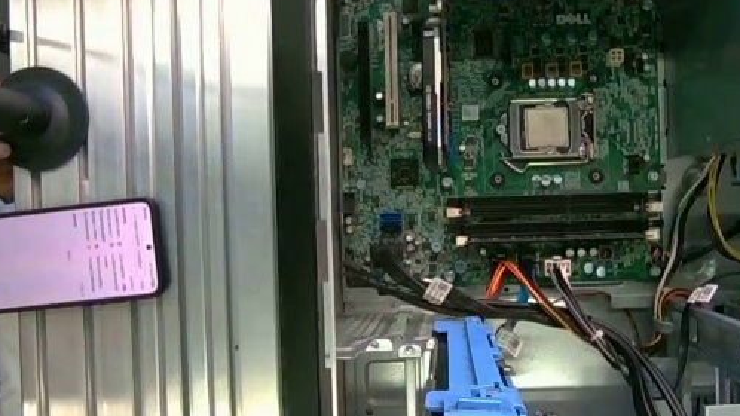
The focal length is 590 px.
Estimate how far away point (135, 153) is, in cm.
47.3
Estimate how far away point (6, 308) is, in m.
0.47
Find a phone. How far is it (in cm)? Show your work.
Pixel: (79, 254)
Edges: (57, 208), (66, 304)
Apparent span = √((66 − 57)² + (304 − 208)²) = 96 px
True span ≈ 7.7 cm
Distance from the camera = focal length × true span / apparent span = 590 × 7.7 / 96 = 47.3 cm
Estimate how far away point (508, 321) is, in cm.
41.0
